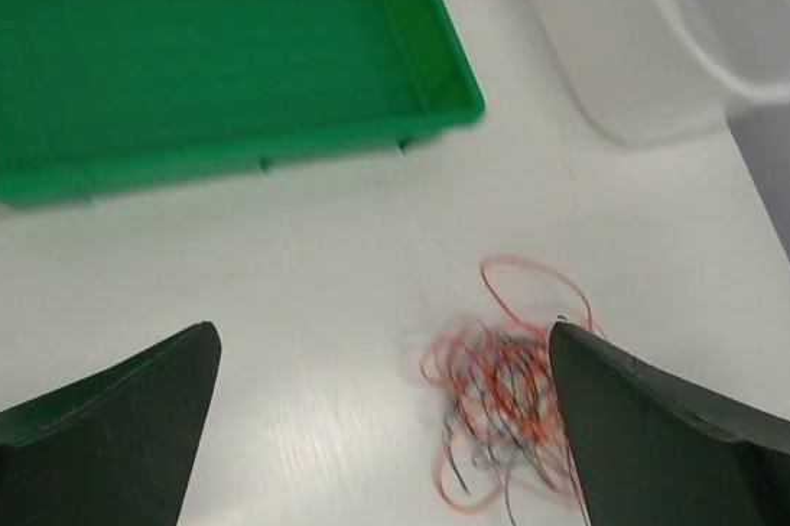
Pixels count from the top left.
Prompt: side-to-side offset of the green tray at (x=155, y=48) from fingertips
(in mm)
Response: left: 179 mm

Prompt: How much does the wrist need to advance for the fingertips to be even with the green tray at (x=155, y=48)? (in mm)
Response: approximately 328 mm

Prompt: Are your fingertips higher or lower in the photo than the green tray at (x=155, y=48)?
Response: lower

